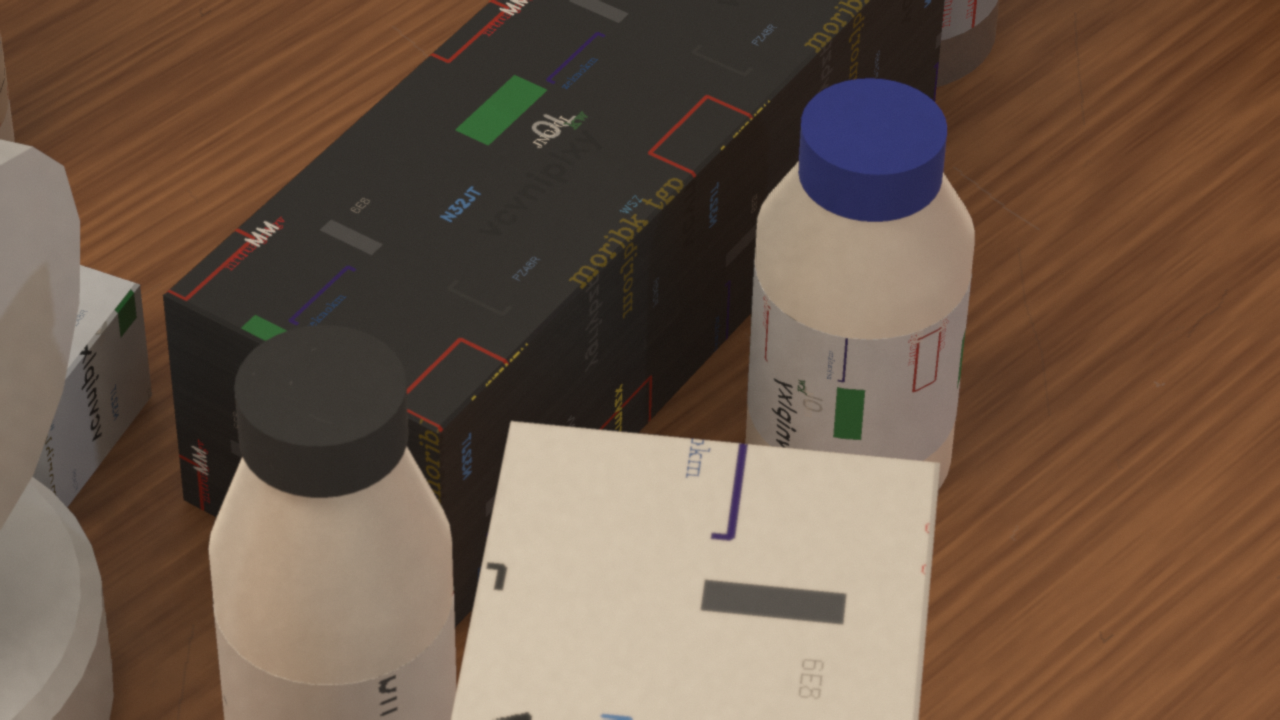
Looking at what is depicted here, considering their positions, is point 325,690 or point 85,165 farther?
point 85,165

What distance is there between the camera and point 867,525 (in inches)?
21.61

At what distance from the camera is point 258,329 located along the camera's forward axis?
0.763 m

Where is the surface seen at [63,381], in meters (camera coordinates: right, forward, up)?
(-0.111, 0.718, -0.004)

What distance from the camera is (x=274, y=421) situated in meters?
0.644

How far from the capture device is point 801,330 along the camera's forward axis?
778mm

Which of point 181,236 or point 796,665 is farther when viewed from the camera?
point 181,236

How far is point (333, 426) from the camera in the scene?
644 millimetres

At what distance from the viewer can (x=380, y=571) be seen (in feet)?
2.171

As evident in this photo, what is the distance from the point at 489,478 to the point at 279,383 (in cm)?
12.8

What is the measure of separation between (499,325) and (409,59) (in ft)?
0.572

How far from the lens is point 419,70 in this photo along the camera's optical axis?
822 millimetres

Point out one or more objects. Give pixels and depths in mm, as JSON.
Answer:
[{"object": "bottle", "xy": [330, 542], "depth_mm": 656}]

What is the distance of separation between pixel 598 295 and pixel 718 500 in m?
0.234

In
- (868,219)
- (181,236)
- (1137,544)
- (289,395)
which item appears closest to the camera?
(289,395)

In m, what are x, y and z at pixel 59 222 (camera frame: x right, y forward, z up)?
(-0.109, 0.697, 0.026)

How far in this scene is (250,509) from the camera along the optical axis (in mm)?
660

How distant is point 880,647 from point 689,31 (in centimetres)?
32.3
